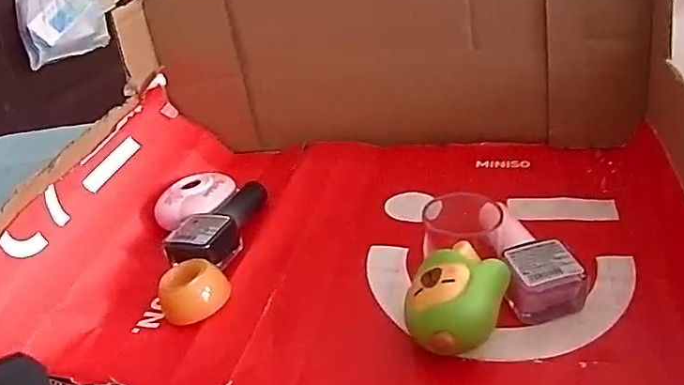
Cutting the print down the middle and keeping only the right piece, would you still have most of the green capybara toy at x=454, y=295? Yes.
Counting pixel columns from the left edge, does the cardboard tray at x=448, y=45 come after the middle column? Yes.
